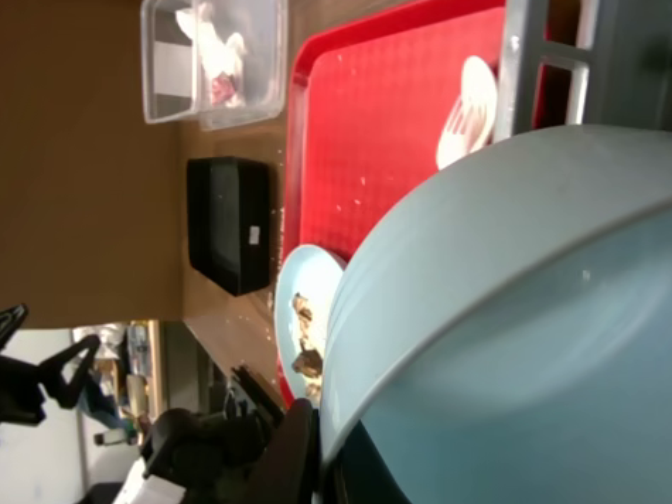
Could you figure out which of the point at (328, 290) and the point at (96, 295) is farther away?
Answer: The point at (96, 295) lies farther out.
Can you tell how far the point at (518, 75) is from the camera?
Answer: I'd estimate 6.2 in.
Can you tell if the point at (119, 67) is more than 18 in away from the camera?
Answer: yep
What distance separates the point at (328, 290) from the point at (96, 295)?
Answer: Best guess: 28.0 in.
